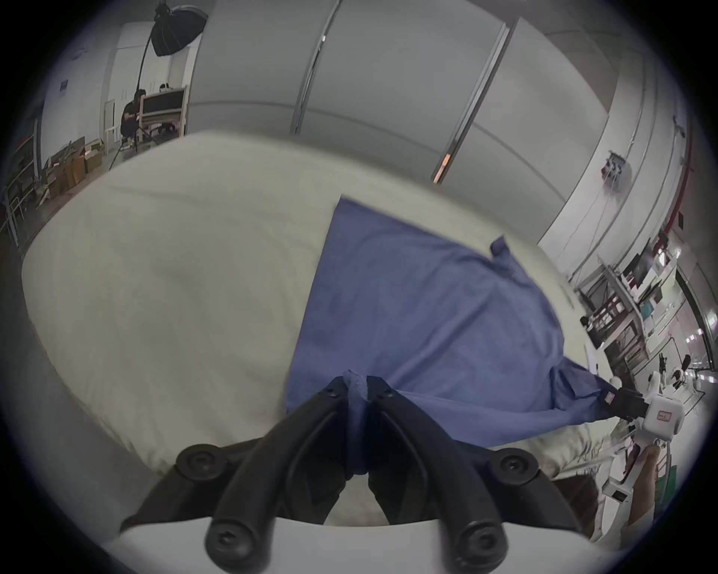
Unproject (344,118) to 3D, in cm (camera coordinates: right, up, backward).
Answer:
(-9.1, 106.4, -105.7)

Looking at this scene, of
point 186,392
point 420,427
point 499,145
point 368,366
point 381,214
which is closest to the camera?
point 420,427

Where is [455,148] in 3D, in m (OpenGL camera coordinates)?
(0.639, 0.923, -1.120)

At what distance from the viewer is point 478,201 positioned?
1.357m

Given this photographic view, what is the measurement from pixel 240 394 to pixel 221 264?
159 mm

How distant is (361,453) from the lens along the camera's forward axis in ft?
0.269

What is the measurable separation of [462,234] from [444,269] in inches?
10.48

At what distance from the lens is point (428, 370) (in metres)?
0.223

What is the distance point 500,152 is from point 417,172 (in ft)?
2.126

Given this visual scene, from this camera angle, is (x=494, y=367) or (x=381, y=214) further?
(x=381, y=214)

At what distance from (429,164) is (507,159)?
0.601 meters

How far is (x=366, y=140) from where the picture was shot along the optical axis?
1.160 metres

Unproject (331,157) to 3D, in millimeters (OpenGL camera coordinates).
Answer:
(-95, 447, -639)

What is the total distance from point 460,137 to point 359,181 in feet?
3.575

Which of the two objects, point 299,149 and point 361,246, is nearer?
point 361,246

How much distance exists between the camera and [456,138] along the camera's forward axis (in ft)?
3.529

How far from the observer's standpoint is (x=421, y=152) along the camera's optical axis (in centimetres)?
118.4

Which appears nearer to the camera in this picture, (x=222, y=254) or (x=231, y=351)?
(x=231, y=351)

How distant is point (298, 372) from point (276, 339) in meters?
0.041

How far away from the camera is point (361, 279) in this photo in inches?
11.31

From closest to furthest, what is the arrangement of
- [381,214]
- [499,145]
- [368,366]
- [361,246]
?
[368,366] < [361,246] < [381,214] < [499,145]

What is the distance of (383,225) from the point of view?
0.388 meters

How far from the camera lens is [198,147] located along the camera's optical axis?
0.447 m
